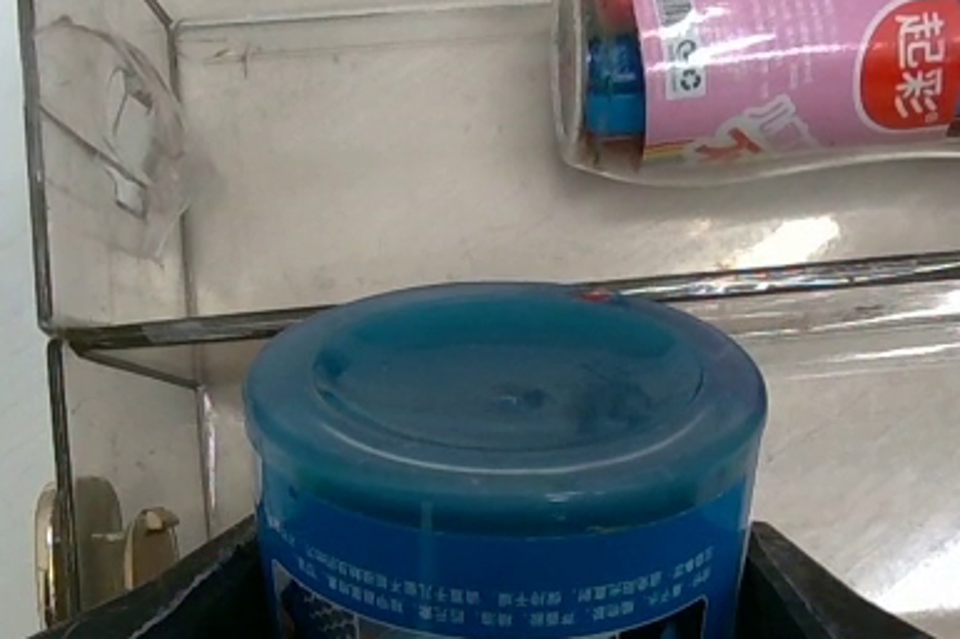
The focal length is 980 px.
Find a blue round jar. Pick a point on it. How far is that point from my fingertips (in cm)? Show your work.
Where the fingertips would meet: pixel (512, 541), depth ≈ 14.9 cm
Blue round jar: pixel (504, 572), depth ≈ 9.7 cm
Forward = object depth - fingertip depth = 9.7 - 14.9 = -5.2 cm
Right of the fingertips ≈ 0.1 cm
Down from the fingertips ≈ -0.3 cm
Total distance = √(forward² + right² + down²) = √((-5.2)² + 0.1² + (-0.3)²) = 5.2 cm
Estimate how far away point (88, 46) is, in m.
0.212
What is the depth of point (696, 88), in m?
0.169
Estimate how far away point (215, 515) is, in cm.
20.9
